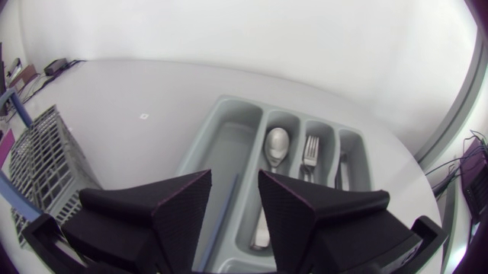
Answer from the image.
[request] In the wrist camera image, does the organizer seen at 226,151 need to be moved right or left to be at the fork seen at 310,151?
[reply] Right
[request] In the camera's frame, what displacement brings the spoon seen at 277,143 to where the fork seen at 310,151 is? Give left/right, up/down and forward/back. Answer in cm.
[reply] Right 6 centimeters; down 2 centimeters; forward 0 centimeters
